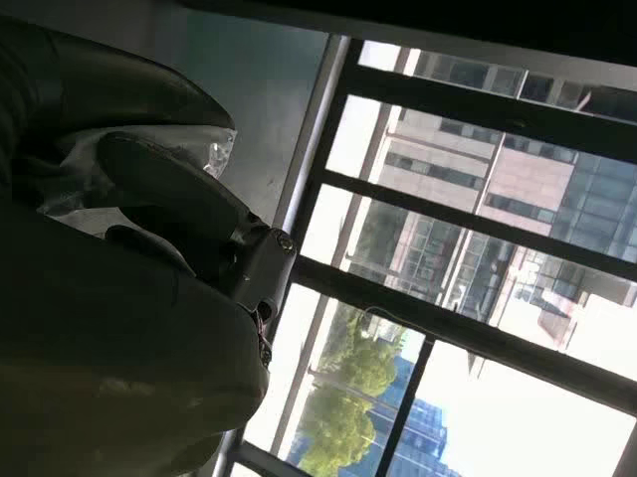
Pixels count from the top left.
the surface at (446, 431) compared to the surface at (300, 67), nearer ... The surface at (300, 67)
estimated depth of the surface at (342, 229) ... 8.5 feet
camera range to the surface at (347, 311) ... 8.4 feet
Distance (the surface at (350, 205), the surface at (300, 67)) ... 6.5 feet
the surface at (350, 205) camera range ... 8.5 feet
